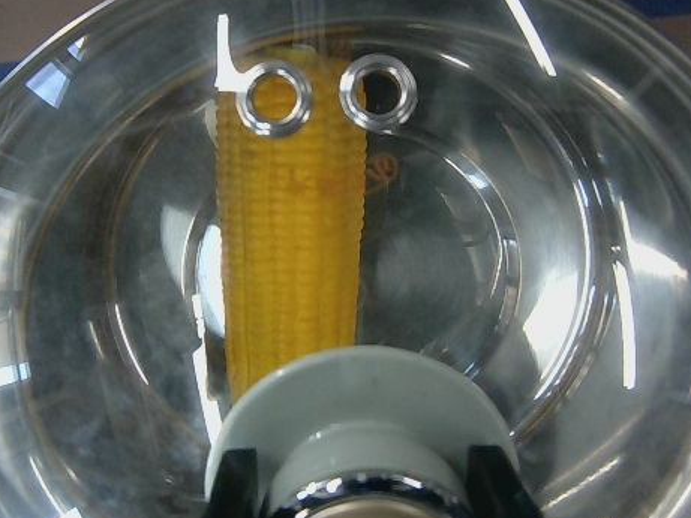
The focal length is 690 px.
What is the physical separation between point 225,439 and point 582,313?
167 millimetres

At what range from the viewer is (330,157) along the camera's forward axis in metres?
0.209

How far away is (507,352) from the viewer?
0.941ft

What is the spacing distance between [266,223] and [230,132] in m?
0.030

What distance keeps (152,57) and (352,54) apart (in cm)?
5.6

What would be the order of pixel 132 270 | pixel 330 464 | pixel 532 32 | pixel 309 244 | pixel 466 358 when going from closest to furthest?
pixel 330 464 → pixel 532 32 → pixel 309 244 → pixel 132 270 → pixel 466 358

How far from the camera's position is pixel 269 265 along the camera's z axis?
0.220 metres

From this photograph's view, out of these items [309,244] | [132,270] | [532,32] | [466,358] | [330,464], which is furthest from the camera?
[466,358]

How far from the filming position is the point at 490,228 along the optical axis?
0.277m

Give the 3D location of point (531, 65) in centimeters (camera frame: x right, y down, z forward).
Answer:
(5.1, -5.4, 19.1)

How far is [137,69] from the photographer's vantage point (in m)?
0.167

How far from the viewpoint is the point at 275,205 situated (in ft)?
0.697

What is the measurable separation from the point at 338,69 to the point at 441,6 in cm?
3.5

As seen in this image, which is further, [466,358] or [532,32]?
[466,358]

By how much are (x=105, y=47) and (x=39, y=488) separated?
0.447 ft

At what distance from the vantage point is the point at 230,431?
15.2 cm

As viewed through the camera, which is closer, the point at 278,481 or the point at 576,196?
the point at 278,481

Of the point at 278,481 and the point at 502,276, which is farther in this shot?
the point at 502,276

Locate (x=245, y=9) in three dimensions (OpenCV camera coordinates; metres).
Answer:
(-0.025, -0.063, 0.171)

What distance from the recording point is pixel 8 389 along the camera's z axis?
199 millimetres

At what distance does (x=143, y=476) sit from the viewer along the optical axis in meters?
0.242

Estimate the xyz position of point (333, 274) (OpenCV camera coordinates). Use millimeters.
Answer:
(-4, 5, 225)

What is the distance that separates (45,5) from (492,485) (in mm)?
254
